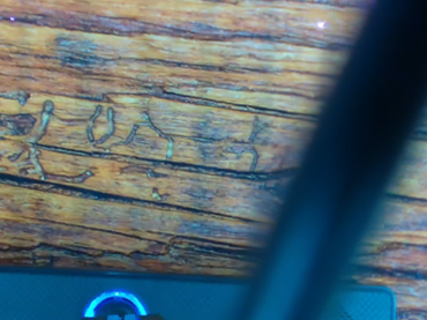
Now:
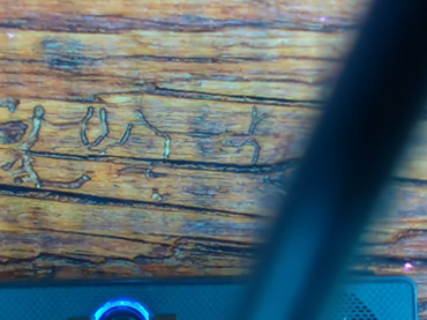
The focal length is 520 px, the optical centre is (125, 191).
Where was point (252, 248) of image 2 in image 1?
[244, 251]
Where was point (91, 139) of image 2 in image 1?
[97, 136]
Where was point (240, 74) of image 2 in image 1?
[245, 84]
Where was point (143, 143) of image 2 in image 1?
[147, 144]
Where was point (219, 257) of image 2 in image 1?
[212, 257]
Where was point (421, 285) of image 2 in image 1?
[400, 296]
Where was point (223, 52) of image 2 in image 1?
[230, 61]
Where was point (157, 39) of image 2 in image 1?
[168, 45]
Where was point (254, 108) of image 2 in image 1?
[256, 117]
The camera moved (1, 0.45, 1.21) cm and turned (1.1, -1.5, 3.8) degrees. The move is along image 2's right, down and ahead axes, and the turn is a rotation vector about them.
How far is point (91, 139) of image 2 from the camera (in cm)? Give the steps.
Same point in image 1: (97, 136)
Lens distortion: small
With the camera's turn undone = (97, 136) rotated by (-1.1, 1.5, -3.8) degrees = (107, 148)
Parallax in x = 107 − 91 = 16 px
Pixels from centre = 107 − 125 = -18 px
Depth = (focal length × move right − pixels from centre × move ahead) ÷ parallax = (520 × 1 − (-18) × 1.21) ÷ 16 = (520 − (-21.78)) ÷ 16 = 541.78 ÷ 16 = 33.9 cm
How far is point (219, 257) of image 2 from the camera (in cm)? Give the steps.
Same point in image 1: (212, 257)
Lens distortion: small
With the camera's turn undone = (212, 257) rotated by (-1.1, 1.5, -3.8) degrees = (231, 261)
Parallax in x = 231 − 219 = 12 px
Pixels from centre = 231 − 125 = 106 px
Depth = (focal length × move right − pixels from centre × move ahead) ÷ parallax = (520 × 1 − 106 × 1.21) ÷ 12 = (520 − 128.26) ÷ 12 = 391.74 ÷ 12 = 32.6 cm
